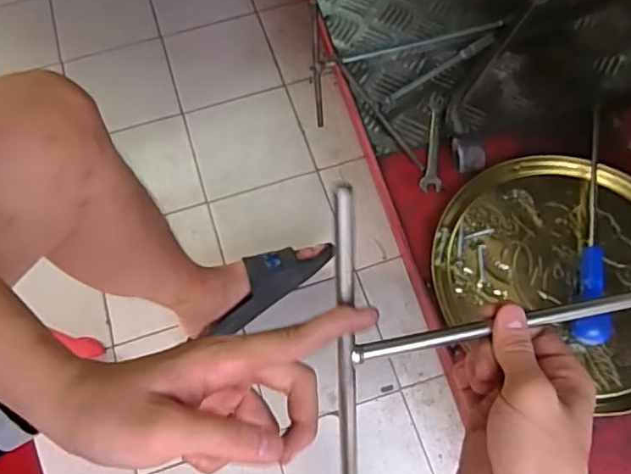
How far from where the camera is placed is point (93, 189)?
0.446 meters

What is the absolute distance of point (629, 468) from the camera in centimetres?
48.5

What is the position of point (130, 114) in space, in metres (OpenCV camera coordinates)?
(-0.344, -0.227, 1.054)

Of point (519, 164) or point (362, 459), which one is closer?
point (519, 164)

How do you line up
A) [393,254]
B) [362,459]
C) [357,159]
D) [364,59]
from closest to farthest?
1. [364,59]
2. [362,459]
3. [393,254]
4. [357,159]

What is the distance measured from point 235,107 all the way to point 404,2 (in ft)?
1.436

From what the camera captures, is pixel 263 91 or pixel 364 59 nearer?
pixel 364 59

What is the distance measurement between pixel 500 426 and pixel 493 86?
486 millimetres

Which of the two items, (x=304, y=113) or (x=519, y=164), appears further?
(x=304, y=113)

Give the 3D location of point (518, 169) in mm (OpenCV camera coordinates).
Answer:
(220, -73, 615)

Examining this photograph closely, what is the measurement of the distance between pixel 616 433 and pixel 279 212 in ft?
2.066

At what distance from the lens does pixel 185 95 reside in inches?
42.39

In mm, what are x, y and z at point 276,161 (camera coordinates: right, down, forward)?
(-70, -135, 1019)

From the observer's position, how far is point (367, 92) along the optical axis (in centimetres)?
65.6

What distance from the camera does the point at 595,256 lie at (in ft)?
1.796

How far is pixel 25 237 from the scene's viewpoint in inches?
16.38

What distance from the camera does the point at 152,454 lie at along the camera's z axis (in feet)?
0.827

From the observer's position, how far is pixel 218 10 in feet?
3.853

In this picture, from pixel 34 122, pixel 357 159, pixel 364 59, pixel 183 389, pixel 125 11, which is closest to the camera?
pixel 183 389

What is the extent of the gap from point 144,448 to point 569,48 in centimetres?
68.4

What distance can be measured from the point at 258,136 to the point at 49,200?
2.152 feet

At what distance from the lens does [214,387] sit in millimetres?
282

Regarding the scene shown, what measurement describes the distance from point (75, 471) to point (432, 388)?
519mm
